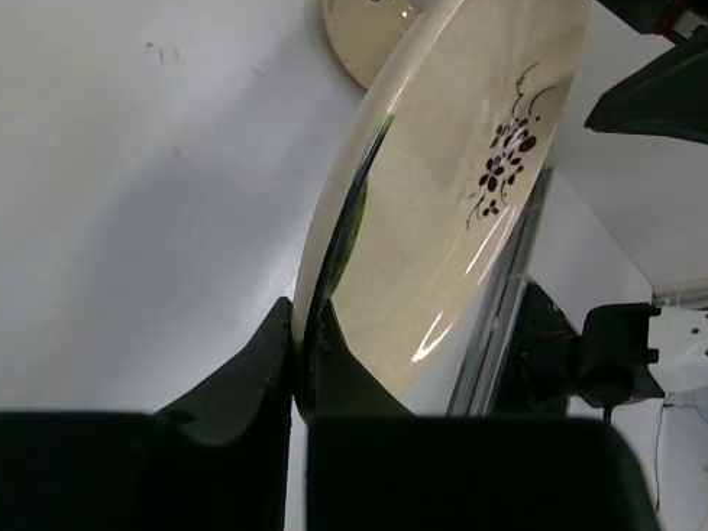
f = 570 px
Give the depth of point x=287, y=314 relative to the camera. 0.129 meters
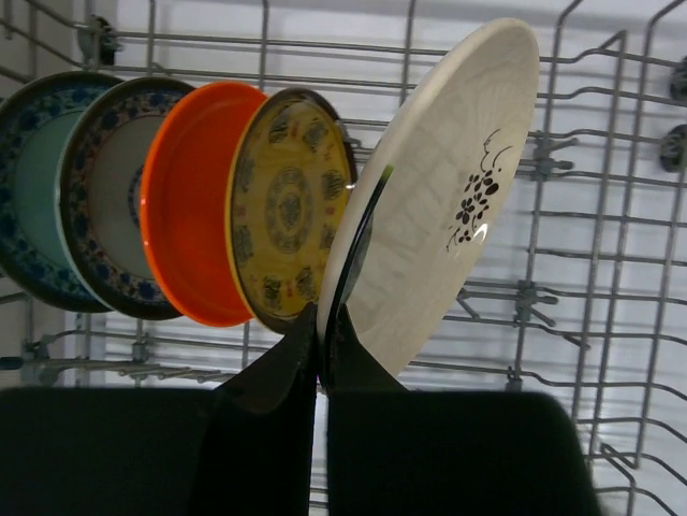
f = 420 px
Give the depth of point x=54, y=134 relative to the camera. 0.246 meters
